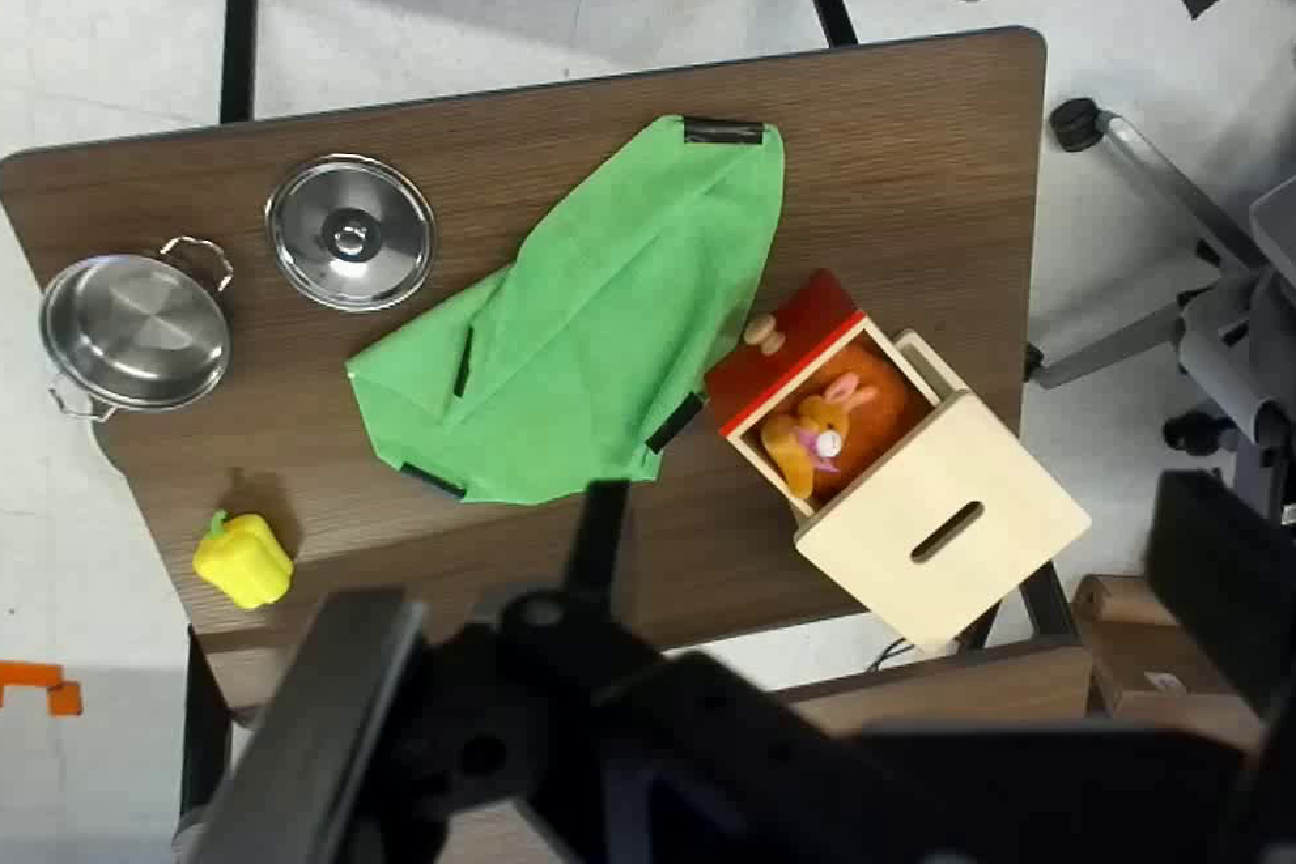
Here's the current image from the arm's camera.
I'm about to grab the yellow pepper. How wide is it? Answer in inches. 2.5 in
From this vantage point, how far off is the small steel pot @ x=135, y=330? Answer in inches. 23.1 in
